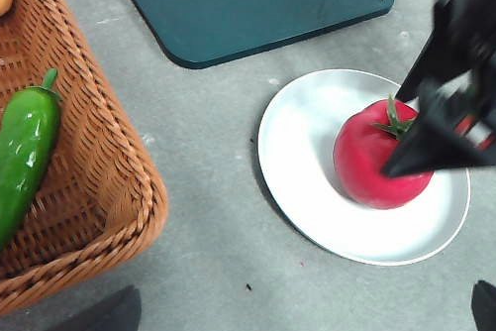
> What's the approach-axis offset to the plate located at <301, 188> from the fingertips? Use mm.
Still 231 mm.
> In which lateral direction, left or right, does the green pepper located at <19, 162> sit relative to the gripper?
That's left.
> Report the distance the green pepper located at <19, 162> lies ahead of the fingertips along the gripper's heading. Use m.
0.155 m or so.
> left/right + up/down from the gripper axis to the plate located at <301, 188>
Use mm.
It's 7 mm to the left and 55 mm down.
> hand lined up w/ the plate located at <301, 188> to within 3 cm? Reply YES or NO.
NO.
